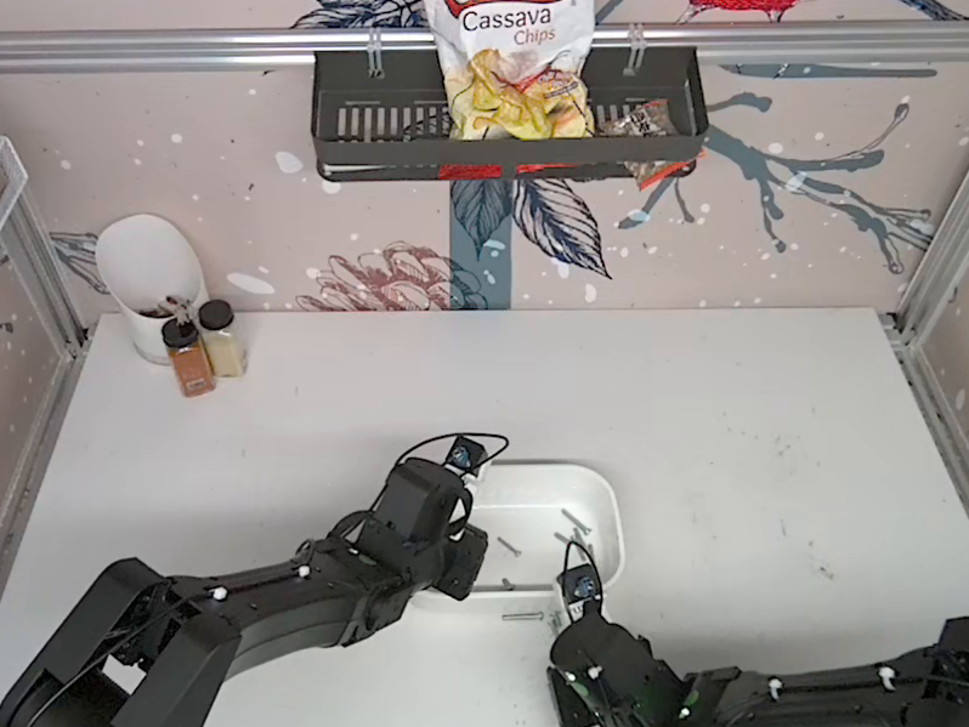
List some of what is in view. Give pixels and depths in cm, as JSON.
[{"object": "yellow spice bottle", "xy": [220, 335], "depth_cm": 112.2}, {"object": "white utensil holder cup", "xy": [148, 265], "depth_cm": 112.9}, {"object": "brown spice bottle", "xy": [194, 373], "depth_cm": 112.9}]
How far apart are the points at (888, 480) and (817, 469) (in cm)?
8.2
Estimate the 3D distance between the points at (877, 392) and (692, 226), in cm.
32.8
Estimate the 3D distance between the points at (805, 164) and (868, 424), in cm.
34.2
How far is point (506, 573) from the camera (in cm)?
98.5
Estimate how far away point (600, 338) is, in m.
1.23
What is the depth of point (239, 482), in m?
1.10
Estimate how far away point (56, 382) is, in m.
1.25
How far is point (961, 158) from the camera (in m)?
1.11
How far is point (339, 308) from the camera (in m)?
1.27
